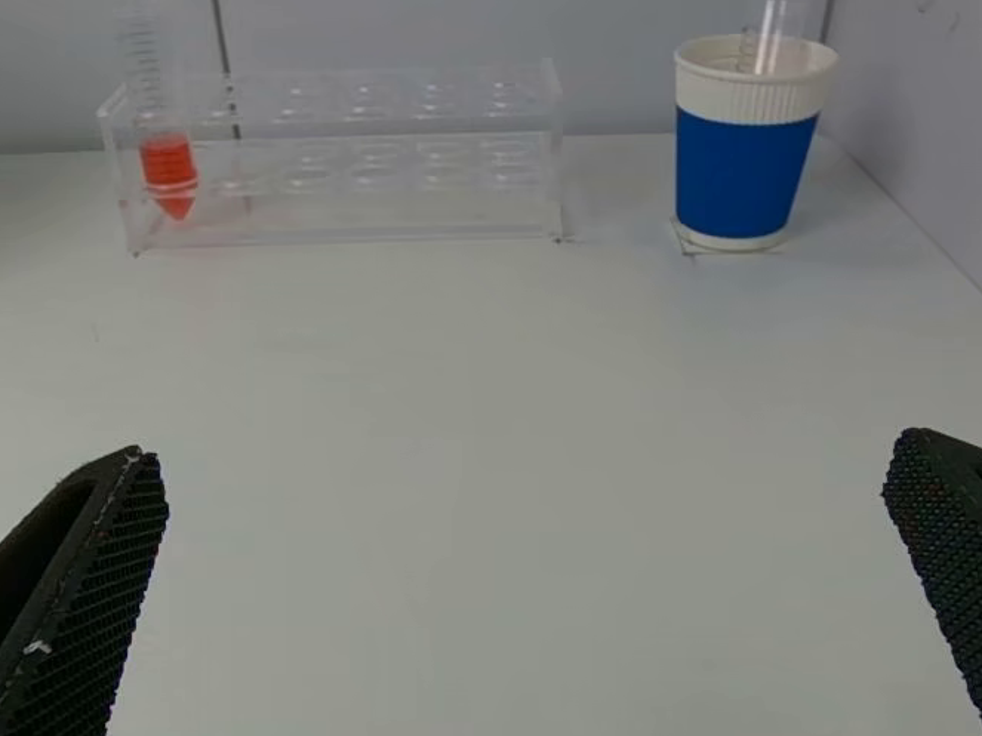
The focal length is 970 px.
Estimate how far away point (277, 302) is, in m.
0.47
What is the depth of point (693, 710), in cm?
26.9
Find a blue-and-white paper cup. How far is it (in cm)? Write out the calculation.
Position in the image: (744, 113)
Opposite edges: (756, 74), (756, 249)
Span in pixels = 249 − 74 = 175 px
Actual span ≈ 8.7 cm
Depth = focal length × actual span / span in pixels = 970 × 8.7 / 175 = 48.2 cm
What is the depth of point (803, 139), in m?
0.47
